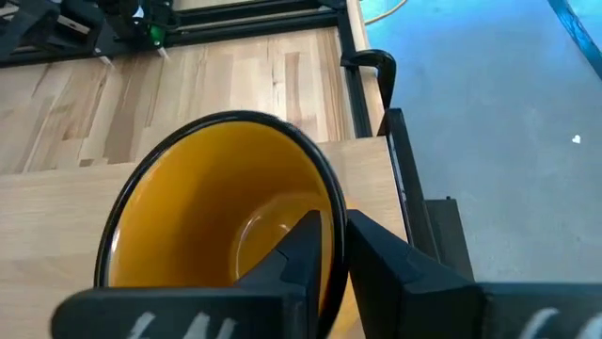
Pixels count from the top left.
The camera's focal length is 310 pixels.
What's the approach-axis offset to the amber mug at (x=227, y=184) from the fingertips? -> about 1.8 inches
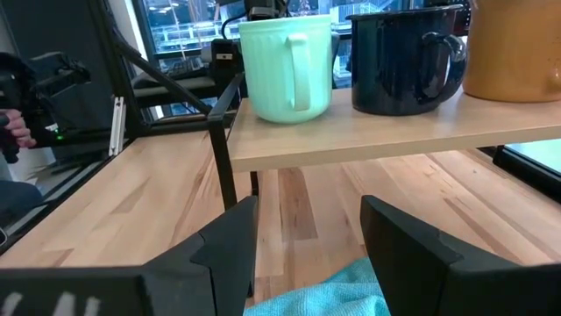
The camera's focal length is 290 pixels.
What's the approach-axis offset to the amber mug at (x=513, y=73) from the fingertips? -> about 7.0 inches
